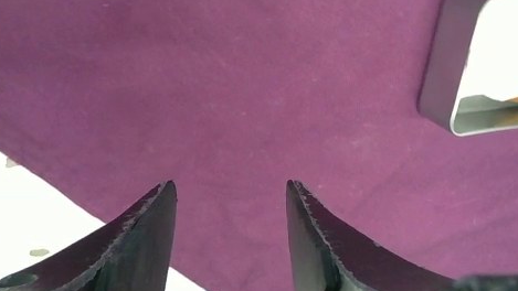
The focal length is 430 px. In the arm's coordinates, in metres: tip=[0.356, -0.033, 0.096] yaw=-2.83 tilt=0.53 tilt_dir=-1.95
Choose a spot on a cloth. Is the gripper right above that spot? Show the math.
Cloth: at (208, 18)
Spot straight below the gripper: (180, 96)
Offset right in the picture ≈ 0.015 m
Offset up in the picture ≈ 0.038 m
Picture right, in the arm's axes = (cos(yaw), sin(yaw)) = (cos(-2.83), sin(-2.83)) = (-0.952, -0.307)
Picture up, in the arm's axes = (-sin(yaw), cos(yaw)) = (0.307, -0.952)
Move = offset right × picture right + offset up × picture up = 0.015 × (-0.952, -0.307) + 0.038 × (0.307, -0.952) = (-0.003, -0.041) m
New position = tip + move = (0.356, -0.033) + (-0.003, -0.041) = (0.353, -0.074) m
Length of the move = √((-0.003)² + (-0.041)²) = 0.041 m
Lined up (within 0.02 m)? 0.041 ≥ 0.02, so no
